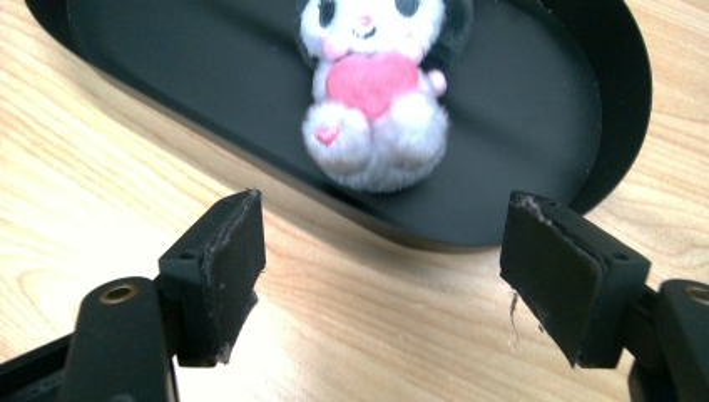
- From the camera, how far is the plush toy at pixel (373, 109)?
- 4.8 in
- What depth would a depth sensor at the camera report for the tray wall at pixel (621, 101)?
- 6.3 in
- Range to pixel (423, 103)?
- 4.7 in
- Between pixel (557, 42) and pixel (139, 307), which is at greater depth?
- Pixel (557, 42)
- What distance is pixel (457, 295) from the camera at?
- 6.2 in
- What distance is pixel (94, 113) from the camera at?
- 7.1 in
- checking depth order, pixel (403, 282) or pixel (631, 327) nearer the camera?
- Pixel (631, 327)
